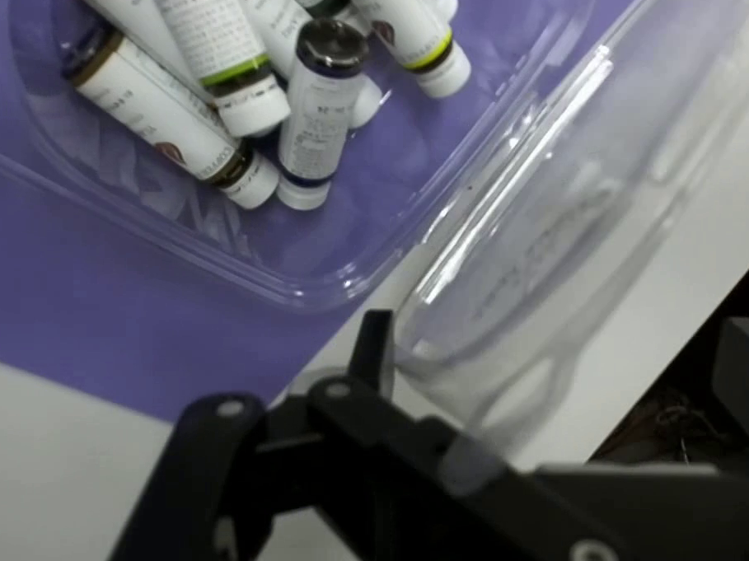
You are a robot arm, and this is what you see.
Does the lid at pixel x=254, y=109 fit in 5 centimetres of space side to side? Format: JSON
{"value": true}
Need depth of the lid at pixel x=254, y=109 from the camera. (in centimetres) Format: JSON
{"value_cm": 20.1}
